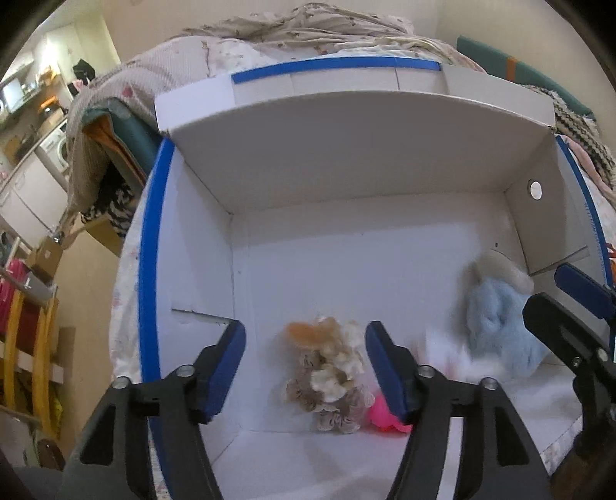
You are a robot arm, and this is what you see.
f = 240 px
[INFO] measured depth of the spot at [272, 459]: 128 millimeters
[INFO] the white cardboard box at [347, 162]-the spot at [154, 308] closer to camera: The spot at [154, 308]
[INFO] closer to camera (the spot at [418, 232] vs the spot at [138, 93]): The spot at [418, 232]
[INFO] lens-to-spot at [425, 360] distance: 176 millimeters
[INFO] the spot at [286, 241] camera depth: 221 millimeters
